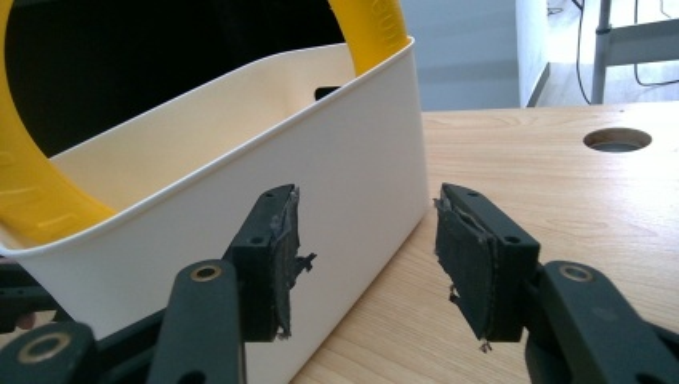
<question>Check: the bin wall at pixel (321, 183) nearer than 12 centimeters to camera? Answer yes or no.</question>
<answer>No.</answer>
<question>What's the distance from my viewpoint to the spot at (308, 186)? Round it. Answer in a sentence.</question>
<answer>It's about 18 centimeters away.</answer>
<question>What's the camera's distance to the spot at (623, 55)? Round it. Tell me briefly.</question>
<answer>Close to 134 centimeters.</answer>
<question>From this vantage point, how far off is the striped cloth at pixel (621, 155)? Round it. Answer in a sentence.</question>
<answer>I don't see a striped cloth.</answer>
